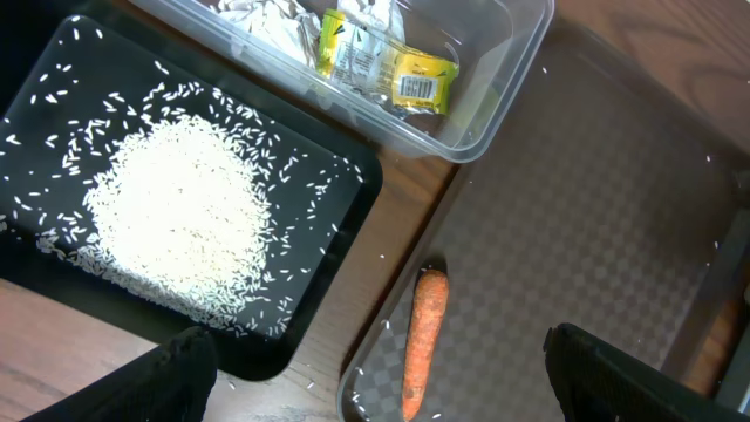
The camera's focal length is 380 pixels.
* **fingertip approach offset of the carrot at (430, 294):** 17 centimeters
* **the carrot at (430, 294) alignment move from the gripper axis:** right 4 centimeters, down 12 centimeters
